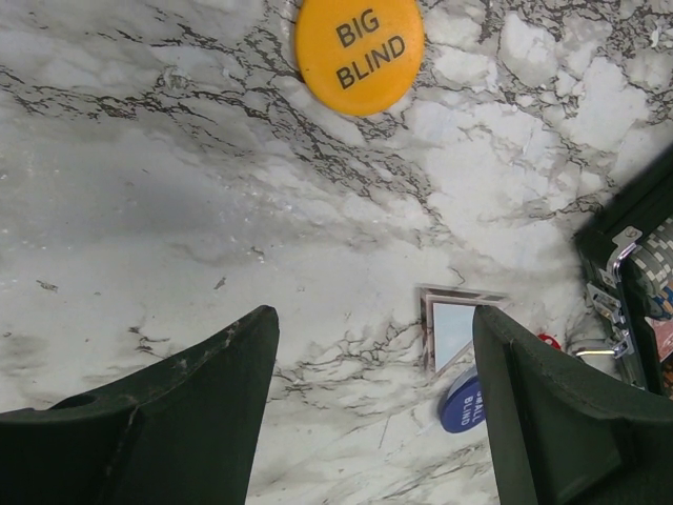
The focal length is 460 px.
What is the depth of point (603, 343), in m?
0.322
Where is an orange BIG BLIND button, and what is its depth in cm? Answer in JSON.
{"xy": [360, 42], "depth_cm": 15.7}
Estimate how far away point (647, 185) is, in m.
0.269
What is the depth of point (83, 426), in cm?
5.5
